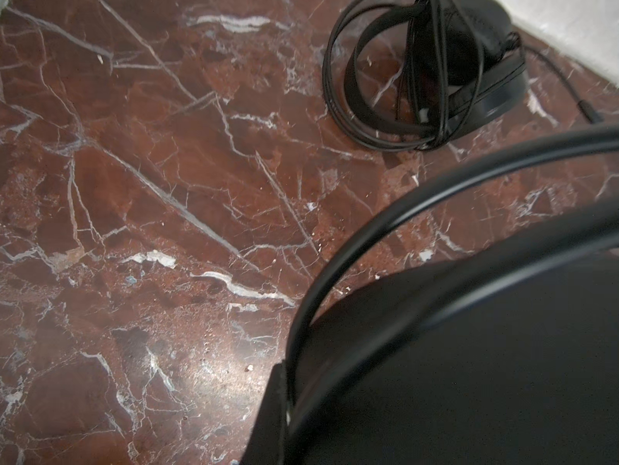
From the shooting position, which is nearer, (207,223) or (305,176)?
(207,223)

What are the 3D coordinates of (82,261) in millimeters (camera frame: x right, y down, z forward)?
(-242, 29, 263)

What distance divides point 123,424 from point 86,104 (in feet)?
1.07

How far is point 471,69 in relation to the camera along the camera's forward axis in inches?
12.01

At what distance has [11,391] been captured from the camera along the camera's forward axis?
243 mm

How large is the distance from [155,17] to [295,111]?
0.615 ft

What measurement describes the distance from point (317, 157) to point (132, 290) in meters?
0.26

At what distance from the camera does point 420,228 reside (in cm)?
37.0

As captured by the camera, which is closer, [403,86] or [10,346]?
[10,346]

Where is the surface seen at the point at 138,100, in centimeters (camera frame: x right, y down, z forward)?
(-19.4, -13.9, 28.2)

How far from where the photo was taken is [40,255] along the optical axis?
253 mm

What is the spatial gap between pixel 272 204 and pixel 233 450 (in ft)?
0.89

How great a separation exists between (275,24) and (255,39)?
3.3cm

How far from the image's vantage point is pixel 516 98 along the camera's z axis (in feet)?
0.97

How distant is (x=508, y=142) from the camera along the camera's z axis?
16.35 inches

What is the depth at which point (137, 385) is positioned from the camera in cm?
27.3

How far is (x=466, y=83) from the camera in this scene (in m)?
0.31

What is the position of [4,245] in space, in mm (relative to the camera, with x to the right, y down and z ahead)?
(-310, 13, 245)

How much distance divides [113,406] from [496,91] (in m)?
0.52

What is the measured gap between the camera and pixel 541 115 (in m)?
0.43
